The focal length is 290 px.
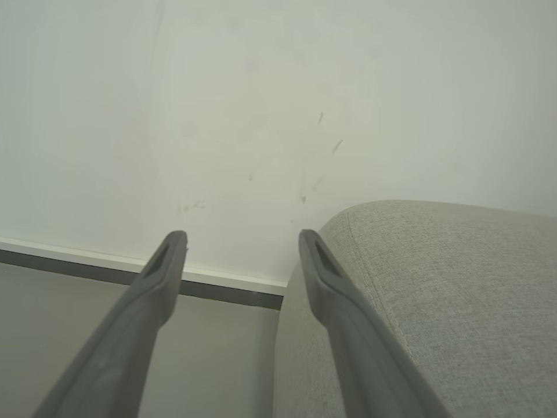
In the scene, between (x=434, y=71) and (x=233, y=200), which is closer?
(x=434, y=71)

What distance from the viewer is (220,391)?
1.320ft

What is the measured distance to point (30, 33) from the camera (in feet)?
1.197

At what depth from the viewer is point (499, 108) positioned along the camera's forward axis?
0.409 m

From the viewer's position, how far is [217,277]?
52.5cm

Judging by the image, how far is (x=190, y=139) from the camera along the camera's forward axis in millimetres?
429

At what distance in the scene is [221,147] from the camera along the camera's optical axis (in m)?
0.434

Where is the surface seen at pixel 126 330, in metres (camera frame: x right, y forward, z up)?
(-0.039, 0.065, -0.031)

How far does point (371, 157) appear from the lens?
440 millimetres

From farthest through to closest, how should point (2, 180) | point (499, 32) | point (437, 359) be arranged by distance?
1. point (2, 180)
2. point (499, 32)
3. point (437, 359)

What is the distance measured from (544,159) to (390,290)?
42.4 cm

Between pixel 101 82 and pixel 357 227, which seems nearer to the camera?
pixel 357 227

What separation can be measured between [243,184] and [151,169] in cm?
15.5

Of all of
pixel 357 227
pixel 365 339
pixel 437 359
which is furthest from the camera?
pixel 357 227

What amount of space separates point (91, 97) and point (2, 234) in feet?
1.209

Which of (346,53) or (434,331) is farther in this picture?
(346,53)

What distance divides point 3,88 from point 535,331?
658 millimetres

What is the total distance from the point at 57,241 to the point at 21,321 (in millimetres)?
157

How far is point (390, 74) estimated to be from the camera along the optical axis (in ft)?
1.287

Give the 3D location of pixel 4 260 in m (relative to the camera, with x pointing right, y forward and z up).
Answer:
(-0.571, 0.512, -0.105)

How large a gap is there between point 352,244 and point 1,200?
2.067 ft

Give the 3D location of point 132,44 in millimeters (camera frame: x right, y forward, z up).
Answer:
(-198, 375, 223)

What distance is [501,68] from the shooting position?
0.388 m
